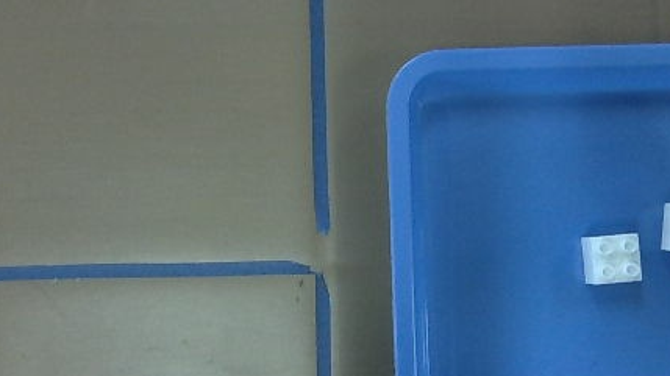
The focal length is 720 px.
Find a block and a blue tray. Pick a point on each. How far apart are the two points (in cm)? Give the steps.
Block: pixel (612, 261), depth ≈ 47.9 cm
Blue tray: pixel (525, 150), depth ≈ 50.0 cm
Offset across the image ≈ 9.2 cm
Depth offset = 50.0 - 47.9 = 2.1 cm
Straight-line distance = √(offset across the image² + depth offset²) = √(9.2² + 2.1²) = 9.4 cm
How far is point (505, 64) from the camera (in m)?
0.468
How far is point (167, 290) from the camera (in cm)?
50.1
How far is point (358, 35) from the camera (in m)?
0.502
